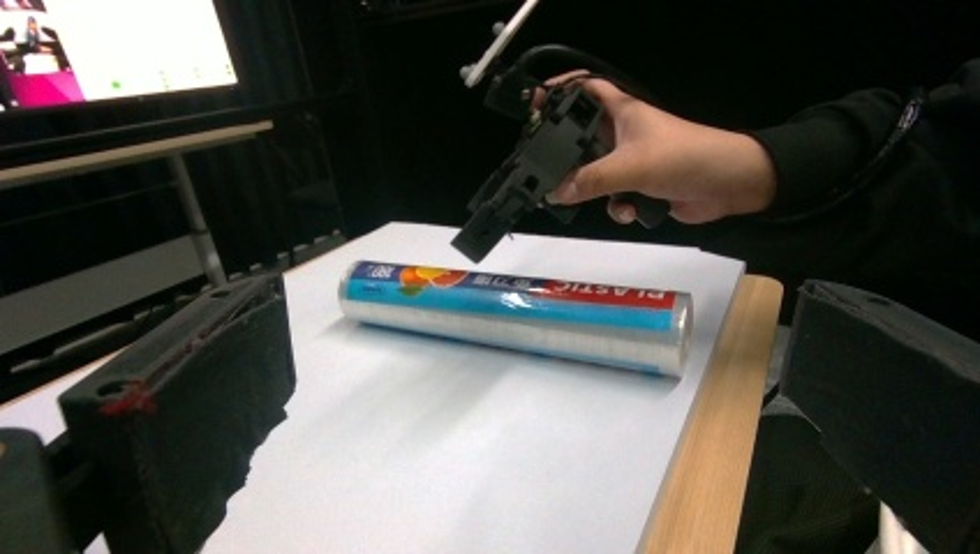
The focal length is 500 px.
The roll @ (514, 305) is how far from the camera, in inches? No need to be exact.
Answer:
Roughly 15 in from the viewpoint.
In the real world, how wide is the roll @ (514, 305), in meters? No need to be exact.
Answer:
roughly 0.06 m
